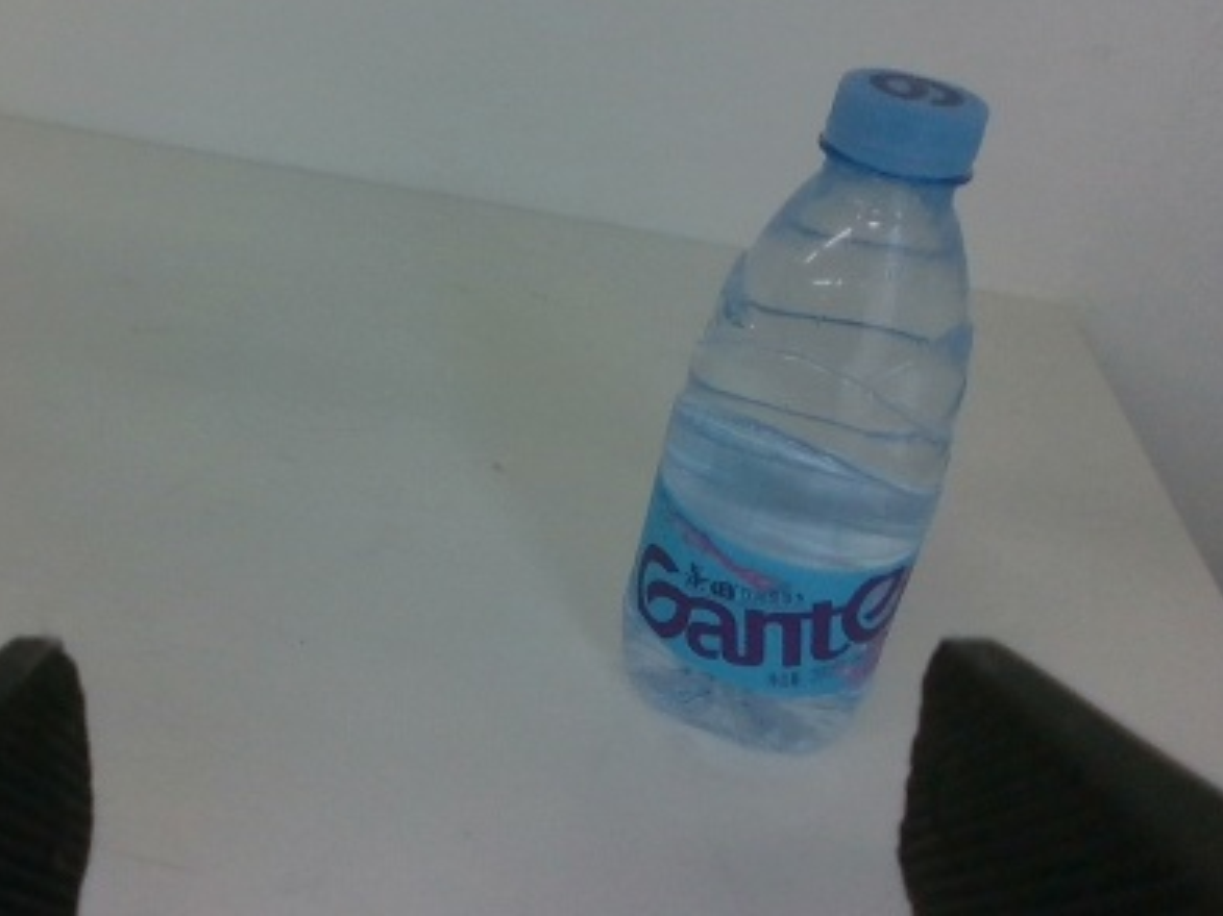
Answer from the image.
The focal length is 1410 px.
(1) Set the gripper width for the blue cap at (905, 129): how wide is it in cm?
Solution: Best guess: 3.0 centimeters.
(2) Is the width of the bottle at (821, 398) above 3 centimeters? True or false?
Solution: True
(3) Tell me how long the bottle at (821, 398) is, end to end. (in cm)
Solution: close to 16.4 centimeters
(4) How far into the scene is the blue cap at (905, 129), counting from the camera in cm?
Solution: The blue cap at (905, 129) sits about 29.0 centimeters away.
